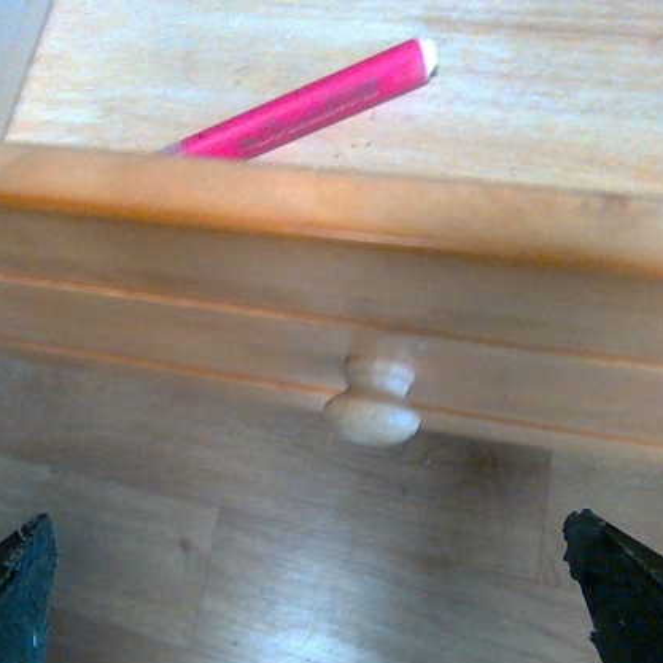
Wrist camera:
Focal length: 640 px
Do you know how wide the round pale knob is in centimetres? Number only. 1.9
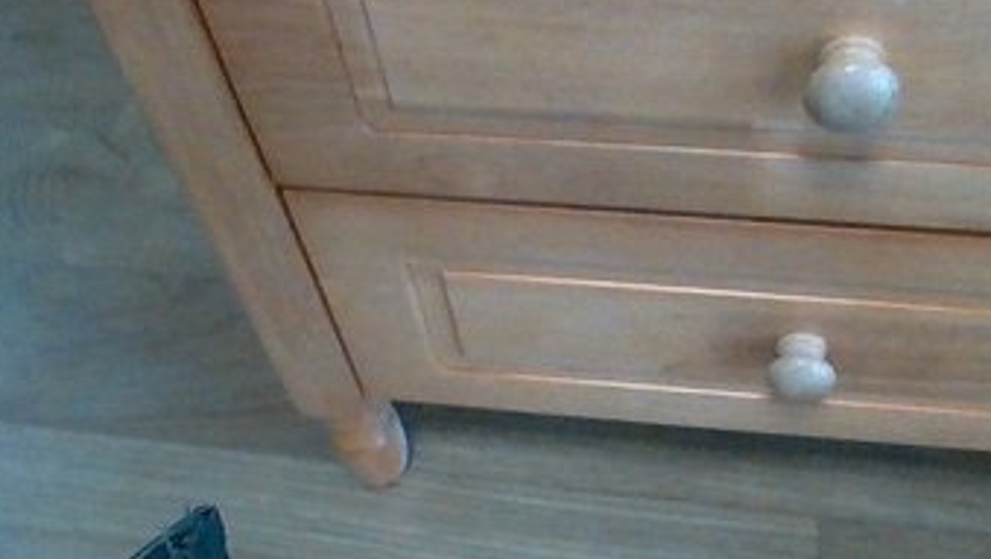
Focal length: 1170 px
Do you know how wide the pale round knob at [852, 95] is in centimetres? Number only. 2.3
